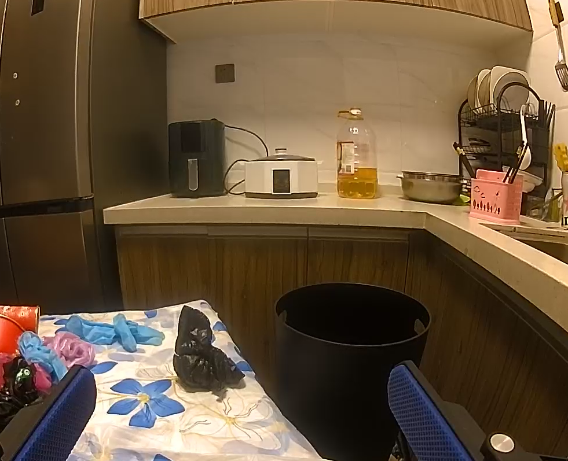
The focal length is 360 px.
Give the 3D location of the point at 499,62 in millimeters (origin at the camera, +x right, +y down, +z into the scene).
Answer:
(1031, -811, 1323)

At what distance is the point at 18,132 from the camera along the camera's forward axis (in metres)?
0.889

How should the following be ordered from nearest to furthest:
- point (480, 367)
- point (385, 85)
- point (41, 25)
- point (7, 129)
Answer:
1. point (480, 367)
2. point (41, 25)
3. point (7, 129)
4. point (385, 85)

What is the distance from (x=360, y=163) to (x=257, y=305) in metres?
0.644

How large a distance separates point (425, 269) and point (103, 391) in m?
0.897

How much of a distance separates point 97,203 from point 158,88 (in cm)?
67.6

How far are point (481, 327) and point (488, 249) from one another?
0.163m

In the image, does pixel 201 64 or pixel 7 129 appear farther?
pixel 201 64

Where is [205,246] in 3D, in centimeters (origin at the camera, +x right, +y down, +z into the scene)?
(-23.2, 4.5, 104.8)

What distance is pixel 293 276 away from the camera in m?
1.039

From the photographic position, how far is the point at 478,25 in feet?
3.607

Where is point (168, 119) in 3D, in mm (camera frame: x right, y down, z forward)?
(-519, -525, 1539)

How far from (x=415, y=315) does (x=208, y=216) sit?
677 mm

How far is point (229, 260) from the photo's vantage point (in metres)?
1.048

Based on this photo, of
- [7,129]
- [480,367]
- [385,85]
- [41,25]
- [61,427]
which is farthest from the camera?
[385,85]

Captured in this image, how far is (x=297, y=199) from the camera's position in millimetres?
1222

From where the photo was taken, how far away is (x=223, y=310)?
1.076 meters

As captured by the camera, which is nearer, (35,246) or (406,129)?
(35,246)

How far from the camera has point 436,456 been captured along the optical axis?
7.6 centimetres

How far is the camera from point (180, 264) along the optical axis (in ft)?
3.494

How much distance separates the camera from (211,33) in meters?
1.401

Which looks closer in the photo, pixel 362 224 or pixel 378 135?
pixel 362 224

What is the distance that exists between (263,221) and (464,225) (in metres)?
0.539
